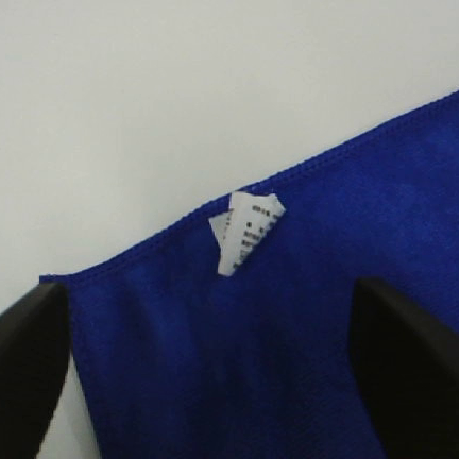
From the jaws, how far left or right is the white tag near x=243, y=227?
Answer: 1.3cm to the right.
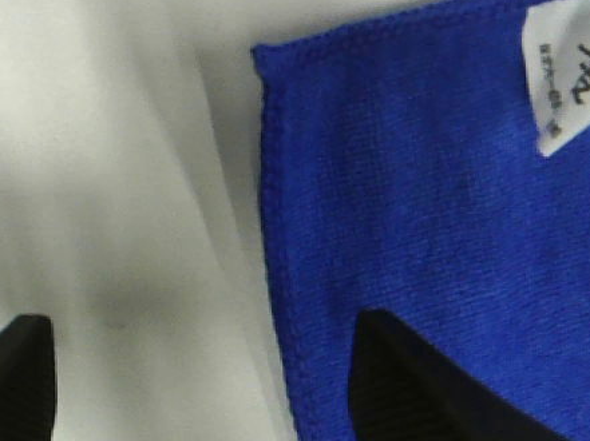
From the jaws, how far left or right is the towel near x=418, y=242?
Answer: 4.7cm to the right.
